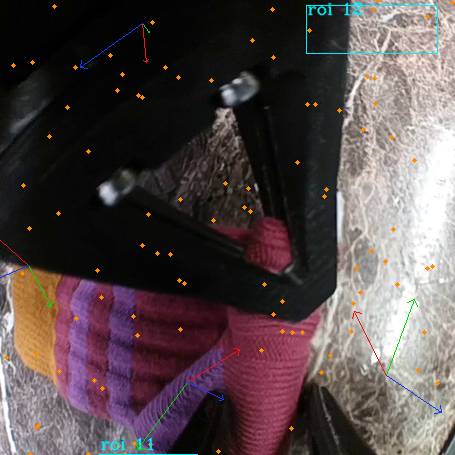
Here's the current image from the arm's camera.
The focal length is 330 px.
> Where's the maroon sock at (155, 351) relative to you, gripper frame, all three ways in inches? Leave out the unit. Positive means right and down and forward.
-1.5, -0.2, +0.5
